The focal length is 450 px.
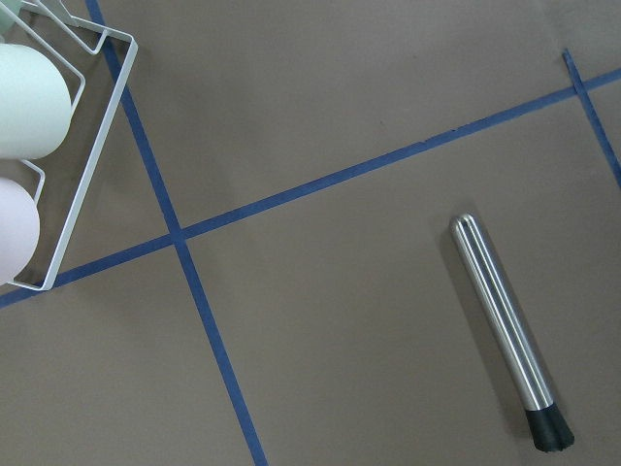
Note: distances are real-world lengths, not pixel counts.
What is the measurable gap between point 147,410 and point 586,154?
0.457 meters

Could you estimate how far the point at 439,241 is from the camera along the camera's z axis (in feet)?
1.336

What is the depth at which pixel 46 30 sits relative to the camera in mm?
396

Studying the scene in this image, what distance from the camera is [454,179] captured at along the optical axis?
0.414m

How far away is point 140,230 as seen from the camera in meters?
0.388

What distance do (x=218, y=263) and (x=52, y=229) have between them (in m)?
0.142

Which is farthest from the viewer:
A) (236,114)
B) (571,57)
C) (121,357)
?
(571,57)

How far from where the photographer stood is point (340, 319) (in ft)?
1.291

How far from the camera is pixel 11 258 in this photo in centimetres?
28.3

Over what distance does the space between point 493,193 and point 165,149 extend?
298mm

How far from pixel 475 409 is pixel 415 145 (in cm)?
24.1

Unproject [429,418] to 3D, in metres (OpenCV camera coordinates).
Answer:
(0.103, 0.159, 0.391)

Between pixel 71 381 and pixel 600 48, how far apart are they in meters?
0.572

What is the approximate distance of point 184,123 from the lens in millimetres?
400

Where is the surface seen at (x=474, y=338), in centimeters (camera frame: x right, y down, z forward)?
(14.6, 9.1, 40.1)

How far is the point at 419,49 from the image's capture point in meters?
0.423

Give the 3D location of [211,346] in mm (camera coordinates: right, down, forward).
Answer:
(-85, 94, 383)

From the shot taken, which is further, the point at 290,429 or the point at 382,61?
the point at 382,61

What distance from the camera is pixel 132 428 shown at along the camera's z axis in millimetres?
372

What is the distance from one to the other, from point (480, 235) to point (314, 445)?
0.231m

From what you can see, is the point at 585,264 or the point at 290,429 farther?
the point at 585,264

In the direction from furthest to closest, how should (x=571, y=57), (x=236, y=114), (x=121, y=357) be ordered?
(x=571, y=57) > (x=236, y=114) > (x=121, y=357)

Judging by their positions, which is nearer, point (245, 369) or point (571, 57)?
point (245, 369)
